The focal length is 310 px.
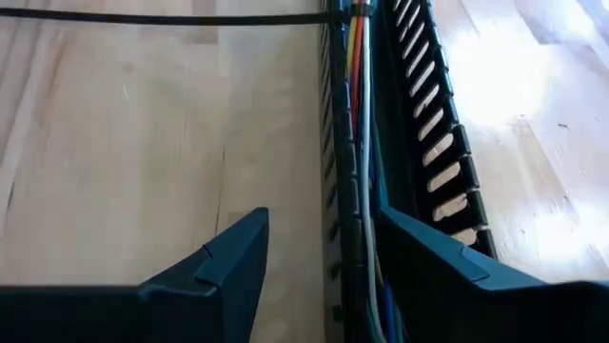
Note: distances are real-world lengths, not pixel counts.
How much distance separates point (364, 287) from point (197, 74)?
0.14 meters

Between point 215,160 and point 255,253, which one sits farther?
point 215,160

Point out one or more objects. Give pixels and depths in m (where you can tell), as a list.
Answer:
- ziptie (163,20): 0.186 m
- cables (366,143)

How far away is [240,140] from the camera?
159 mm

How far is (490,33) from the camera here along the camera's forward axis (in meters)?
0.22

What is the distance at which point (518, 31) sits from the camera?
0.23 m

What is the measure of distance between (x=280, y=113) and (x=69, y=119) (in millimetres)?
104

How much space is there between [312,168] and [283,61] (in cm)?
7.2

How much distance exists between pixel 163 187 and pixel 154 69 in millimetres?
72

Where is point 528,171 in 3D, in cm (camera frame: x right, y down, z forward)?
(12.5, -0.1, 17.2)

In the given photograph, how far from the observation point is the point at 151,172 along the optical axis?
0.476 ft

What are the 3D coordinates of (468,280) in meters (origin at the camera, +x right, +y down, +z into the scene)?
(0.032, 0.021, 0.060)

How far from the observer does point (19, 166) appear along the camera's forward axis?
13.8cm

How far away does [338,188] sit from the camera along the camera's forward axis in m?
0.11

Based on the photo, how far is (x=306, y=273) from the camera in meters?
0.13

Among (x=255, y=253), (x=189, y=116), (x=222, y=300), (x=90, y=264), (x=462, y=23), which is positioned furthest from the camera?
(x=462, y=23)

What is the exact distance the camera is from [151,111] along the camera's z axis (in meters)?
0.16

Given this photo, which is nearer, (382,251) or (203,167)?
(382,251)
